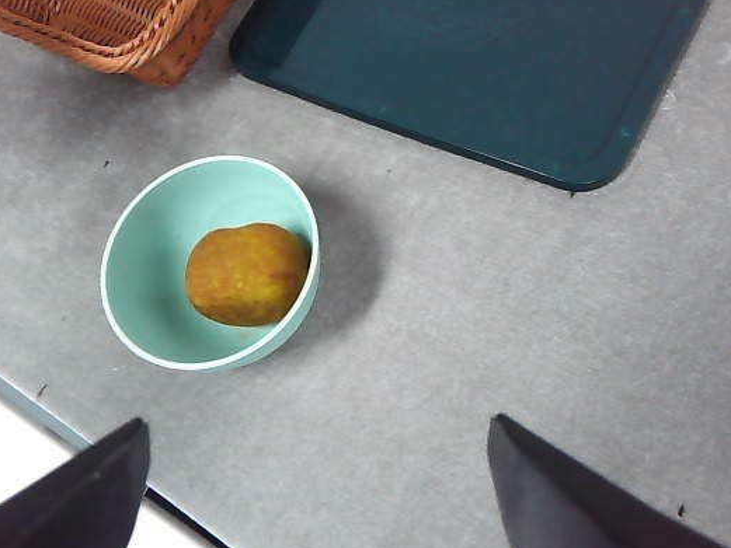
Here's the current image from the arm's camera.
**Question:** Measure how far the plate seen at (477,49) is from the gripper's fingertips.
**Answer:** 13.1 in.

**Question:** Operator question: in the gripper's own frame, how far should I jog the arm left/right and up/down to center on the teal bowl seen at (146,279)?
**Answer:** Left by 3.9 in; down by 2.2 in.

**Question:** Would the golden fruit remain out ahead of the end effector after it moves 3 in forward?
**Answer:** Yes.

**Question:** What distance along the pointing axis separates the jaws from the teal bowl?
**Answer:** 9.1 in.

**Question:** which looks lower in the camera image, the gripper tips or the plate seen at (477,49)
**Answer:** The gripper tips.

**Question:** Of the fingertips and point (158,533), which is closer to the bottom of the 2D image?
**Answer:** Point (158,533).

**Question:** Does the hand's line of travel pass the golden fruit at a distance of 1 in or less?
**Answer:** No.

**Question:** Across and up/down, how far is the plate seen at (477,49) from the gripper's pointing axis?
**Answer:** Right by 3.8 in; up by 2.6 in.

